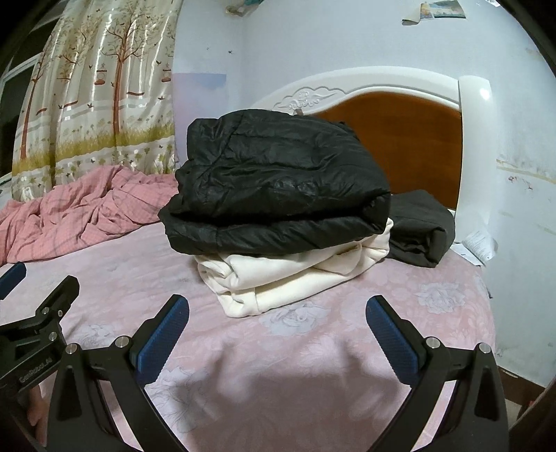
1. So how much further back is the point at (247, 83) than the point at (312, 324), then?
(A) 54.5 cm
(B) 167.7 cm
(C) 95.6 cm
C
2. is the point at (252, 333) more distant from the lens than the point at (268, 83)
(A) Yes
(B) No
B
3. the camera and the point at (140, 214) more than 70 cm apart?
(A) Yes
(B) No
B
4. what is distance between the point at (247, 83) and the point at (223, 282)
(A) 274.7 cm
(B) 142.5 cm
B
